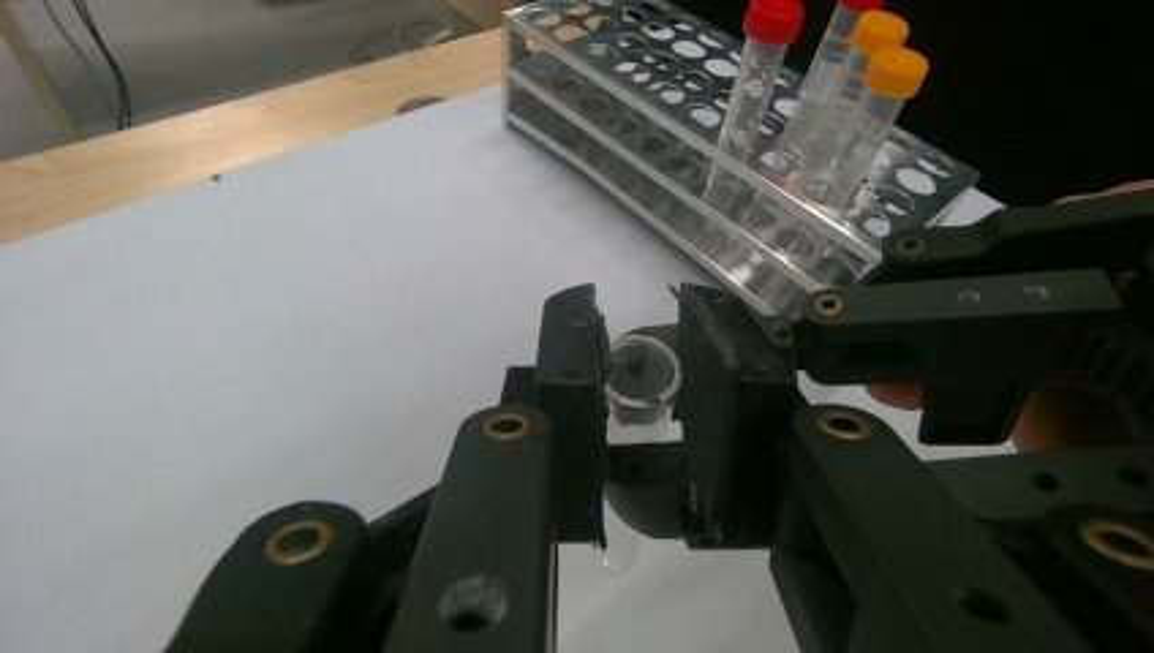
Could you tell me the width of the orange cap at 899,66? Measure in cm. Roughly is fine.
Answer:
2
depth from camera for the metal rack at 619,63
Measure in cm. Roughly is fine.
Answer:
31
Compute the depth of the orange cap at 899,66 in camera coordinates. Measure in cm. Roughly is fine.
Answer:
23
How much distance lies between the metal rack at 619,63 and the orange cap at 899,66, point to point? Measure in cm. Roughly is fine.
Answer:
14
